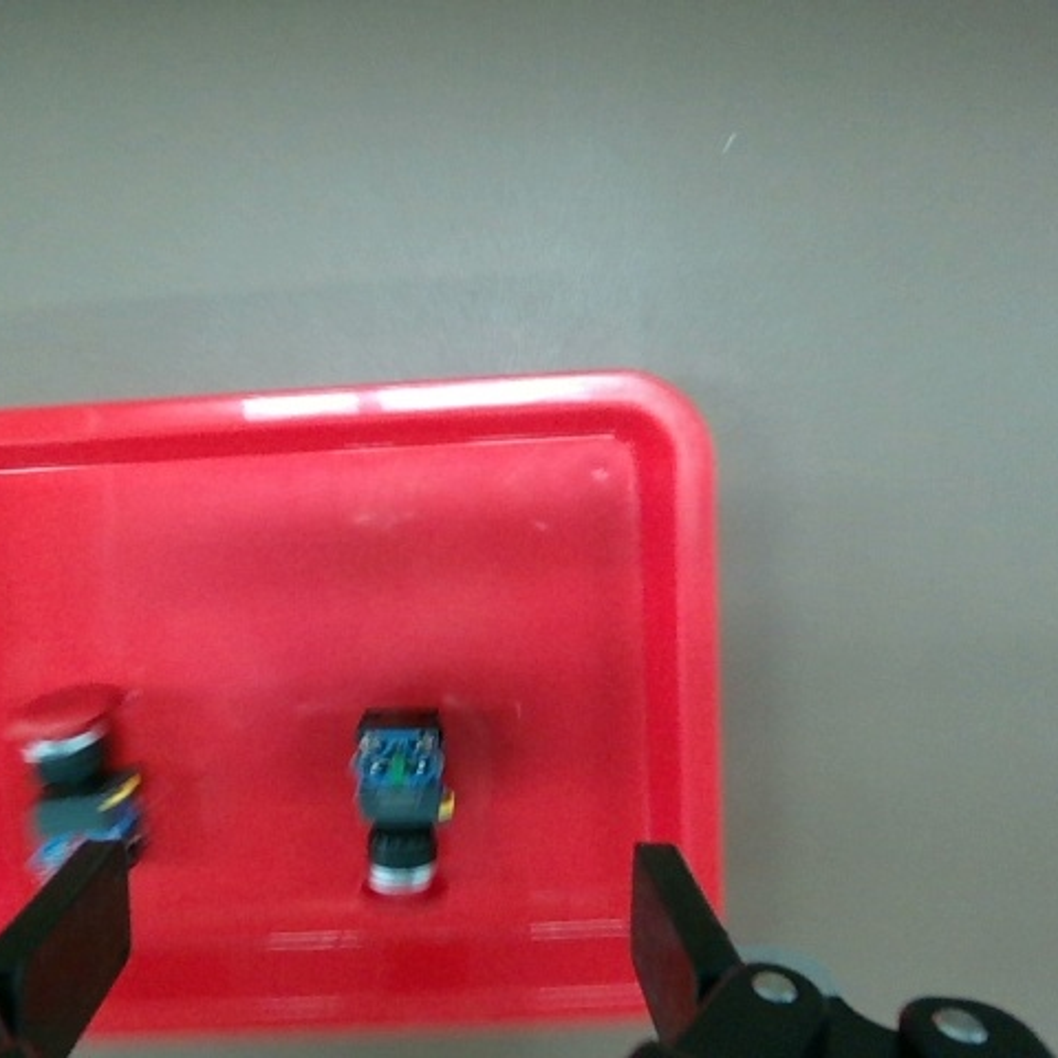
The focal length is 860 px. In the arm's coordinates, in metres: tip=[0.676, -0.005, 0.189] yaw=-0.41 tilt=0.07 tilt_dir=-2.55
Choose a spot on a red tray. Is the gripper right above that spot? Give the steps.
Red tray: pixel (276, 563)
Spot straight below the gripper: (431, 613)
Gap right in the picture ≈ -0.066 m
Gap up in the picture ≈ 0.024 m
Picture right, in the arm's axes = (cos(yaw), sin(yaw)) = (cos(-0.41), sin(-0.41)) = (0.917, -0.399)
Picture up, in the arm's axes = (-sin(yaw), cos(yaw)) = (0.399, 0.917)
Move = gap right × picture right + gap up × picture up = -0.066 × (0.917, -0.399) + 0.024 × (0.399, 0.917) = (-0.051, 0.048) m
Goal = tip + move = (0.676, -0.005) + (-0.051, 0.048) = (0.625, 0.043) m
Length of the move = √((-0.051)² + 0.048²) = 0.070 m
Lined up (within 0.02 m)? 0.070 ≥ 0.02, so no
